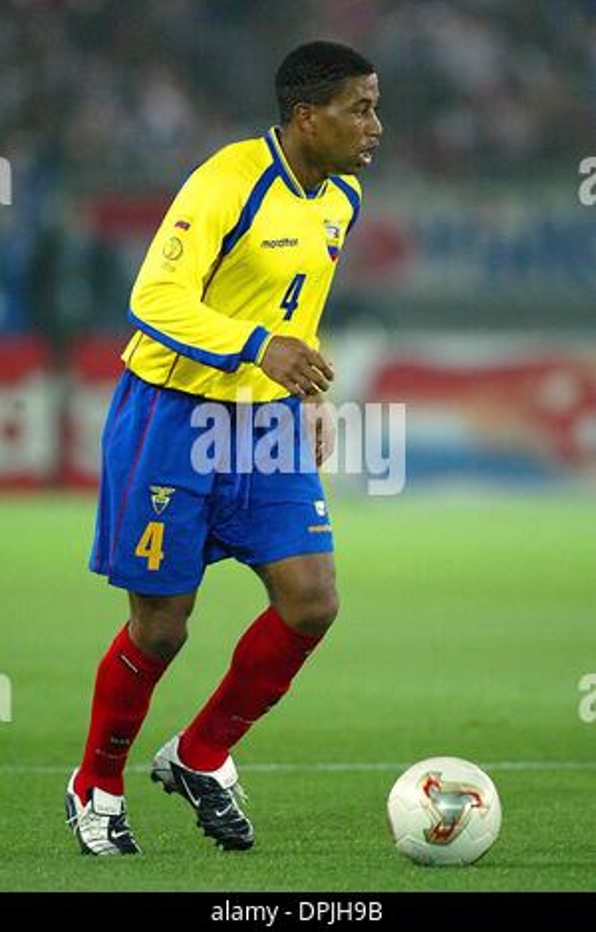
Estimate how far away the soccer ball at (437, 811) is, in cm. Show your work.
Endpoints: (386, 811), (502, 811)
Physical size ≈ 28.0 cm
Apparent size = 502 - 386 = 116 px
Focal length ≈ 4140 px
Depth = focal length * physical size / apparent size = 4140 * 28.0 / 116 = 999.3 cm
